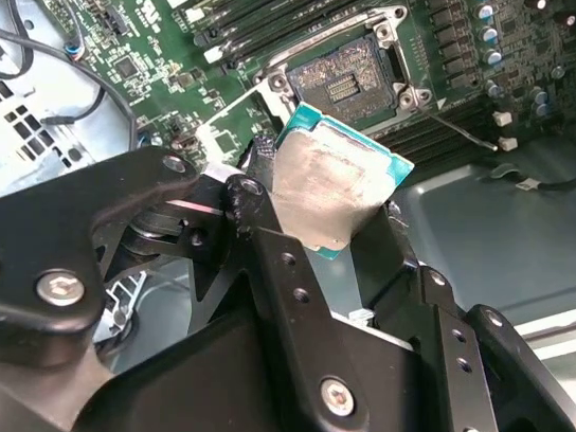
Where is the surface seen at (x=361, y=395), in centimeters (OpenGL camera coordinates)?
(1.2, -2.8, -6.5)

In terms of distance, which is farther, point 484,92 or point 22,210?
point 484,92

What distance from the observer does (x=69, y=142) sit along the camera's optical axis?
314 millimetres

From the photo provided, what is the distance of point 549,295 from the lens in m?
0.20

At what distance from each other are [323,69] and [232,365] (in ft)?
0.76

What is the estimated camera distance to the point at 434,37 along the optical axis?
0.835 ft

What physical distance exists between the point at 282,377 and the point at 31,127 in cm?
30.1

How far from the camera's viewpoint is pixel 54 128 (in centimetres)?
30.6

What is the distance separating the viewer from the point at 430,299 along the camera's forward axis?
10.8cm

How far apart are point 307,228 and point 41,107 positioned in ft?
0.81

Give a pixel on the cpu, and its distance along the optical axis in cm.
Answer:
(329, 190), 14.3 cm

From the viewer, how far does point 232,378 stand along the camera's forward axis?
6.5 centimetres

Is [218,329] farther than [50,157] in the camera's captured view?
No

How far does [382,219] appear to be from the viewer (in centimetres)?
14.3

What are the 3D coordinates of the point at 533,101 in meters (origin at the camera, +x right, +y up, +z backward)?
(0.163, 0.076, -0.275)

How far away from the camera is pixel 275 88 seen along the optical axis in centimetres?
27.0

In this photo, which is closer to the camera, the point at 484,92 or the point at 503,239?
the point at 503,239

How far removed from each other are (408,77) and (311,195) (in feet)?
0.52
